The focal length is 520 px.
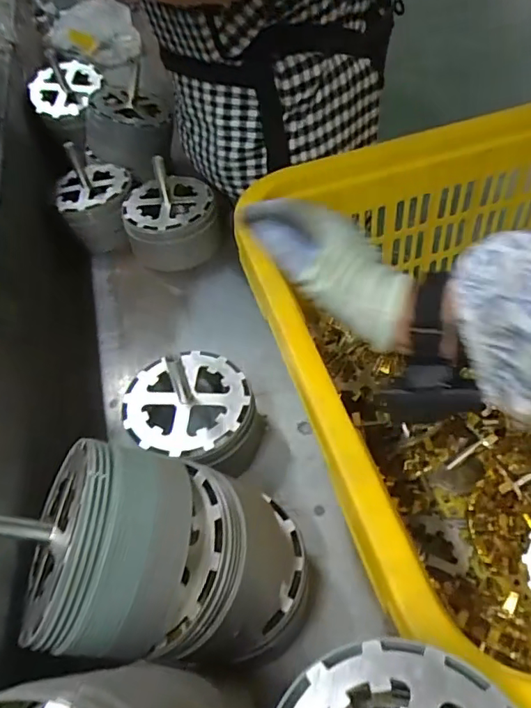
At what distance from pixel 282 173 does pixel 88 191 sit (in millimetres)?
324

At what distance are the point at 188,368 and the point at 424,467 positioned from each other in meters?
0.357

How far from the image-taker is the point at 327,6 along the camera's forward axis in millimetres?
648

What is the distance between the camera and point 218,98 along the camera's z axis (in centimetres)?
70.8

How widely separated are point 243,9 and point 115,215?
0.323 metres

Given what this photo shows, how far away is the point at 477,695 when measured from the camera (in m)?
0.251

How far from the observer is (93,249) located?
2.638 feet

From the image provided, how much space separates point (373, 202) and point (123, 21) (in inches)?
38.86

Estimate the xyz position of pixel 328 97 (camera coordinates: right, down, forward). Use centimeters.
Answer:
(8.2, -33.5, 68.6)

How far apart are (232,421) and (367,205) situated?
0.364 metres

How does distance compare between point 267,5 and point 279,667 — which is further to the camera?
point 267,5

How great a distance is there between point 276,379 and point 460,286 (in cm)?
32.0

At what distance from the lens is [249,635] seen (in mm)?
379

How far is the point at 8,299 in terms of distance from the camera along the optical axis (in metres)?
0.555

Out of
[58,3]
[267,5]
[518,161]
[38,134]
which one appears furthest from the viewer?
[58,3]

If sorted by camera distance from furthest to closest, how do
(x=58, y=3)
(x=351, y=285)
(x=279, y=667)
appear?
1. (x=58, y=3)
2. (x=279, y=667)
3. (x=351, y=285)

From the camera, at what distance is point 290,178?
64.9 centimetres

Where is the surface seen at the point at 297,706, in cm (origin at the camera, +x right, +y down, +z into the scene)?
(1.6, 17.3, 25.7)

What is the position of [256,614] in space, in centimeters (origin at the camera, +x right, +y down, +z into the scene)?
(-0.6, 19.3, 38.8)

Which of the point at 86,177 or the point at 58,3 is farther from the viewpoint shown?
the point at 58,3

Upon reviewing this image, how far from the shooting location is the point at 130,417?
516 mm

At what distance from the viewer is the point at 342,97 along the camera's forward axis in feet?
2.289

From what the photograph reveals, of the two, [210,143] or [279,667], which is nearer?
[279,667]
